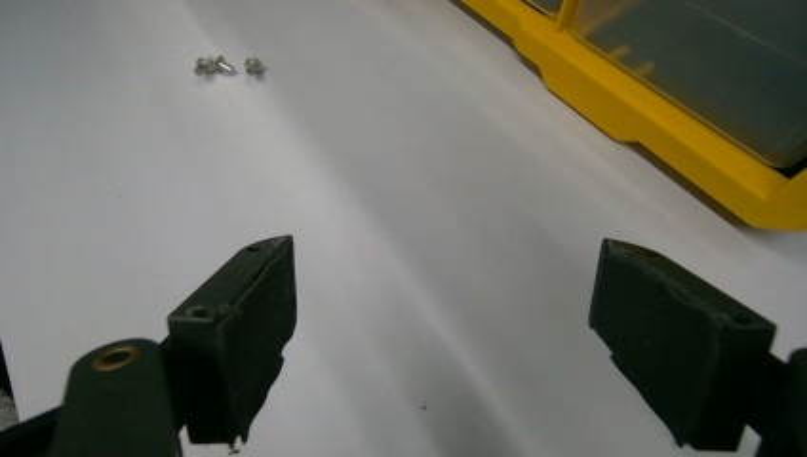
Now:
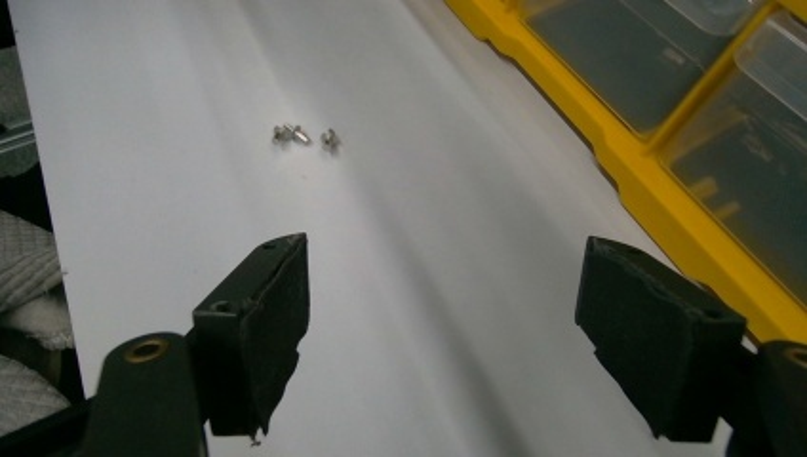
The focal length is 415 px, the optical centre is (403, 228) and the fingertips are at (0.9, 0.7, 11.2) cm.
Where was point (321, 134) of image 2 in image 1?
[245, 60]
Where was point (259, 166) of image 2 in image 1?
[184, 98]
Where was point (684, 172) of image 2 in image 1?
[598, 41]
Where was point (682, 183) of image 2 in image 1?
[598, 49]
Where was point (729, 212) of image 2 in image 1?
[648, 70]
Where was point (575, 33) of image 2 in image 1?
out of view
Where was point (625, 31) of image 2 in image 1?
out of view
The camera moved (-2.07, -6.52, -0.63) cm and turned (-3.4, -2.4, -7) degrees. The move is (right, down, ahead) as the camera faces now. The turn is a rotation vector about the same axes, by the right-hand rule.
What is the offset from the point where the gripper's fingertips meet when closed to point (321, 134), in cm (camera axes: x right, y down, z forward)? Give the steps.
In image 1: (245, 60)
Lens distortion: small
Without the rotation = (245, 60) rotated by (3.4, 2.4, 7) degrees = (284, 16)
Disparity in y = 16 − 134 = -118 px
Pixels from centre = 16 − 228 = -212 px
Depth = (focal length × move down − pixels from centre × move ahead) ÷ disparity = (415 × (-6.52) − (-212) × (-0.63)) ÷ (-118) = (-2705.8 − 133.56) ÷ (-118) = -2839.36 ÷ (-118) = 24.1 cm
Right of the camera = (x − centre x) × depth ÷ focal length = (321 − 403) × 24.1 ÷ 415 = -4.8 cm
Down from the camera = (y − centre y) × depth ÷ focal length = (134 − 228) × 24.1 ÷ 415 = -5.5 cm
From the fingertips = (right, down, depth) − fingertips = (-4.8, -5.5, 24.1) − (0.9, 0.7, 11.2) = (-5.7, -6.2, 12.9) cm
Between the fingers? no
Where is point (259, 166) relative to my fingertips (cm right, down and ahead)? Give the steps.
In image 1: (184, 98)
Lens distortion: small
Without the rotation = (184, 98) rotated by (3.4, 2.4, 7) degrees = (220, 48)
Disparity in y = 48 − 166 = -118 px
Pixels from centre = 48 − 228 = -180 px
Depth = (focal length × move down − pixels from centre × move ahead) ÷ disparity = (415 × (-6.52) − (-180) × (-0.63)) ÷ (-118) = (-2705.8 − 113.4) ÷ (-118) = -2819.2 ÷ (-118) = 23.9 cm
Right of the camera = (x − centre x) × depth ÷ focal length = (259 − 403) × 23.9 ÷ 415 = -8.3 cm
Down from the camera = (y − centre y) × depth ÷ focal length = (166 − 228) × 23.9 ÷ 415 = -3.6 cm
From the fingertips = (right, down, depth) − fingertips = (-8.3, -3.6, 23.9) − (0.9, 0.7, 11.2) = (-9.2, -4.3, 12.7) cm
Between the fingers? no
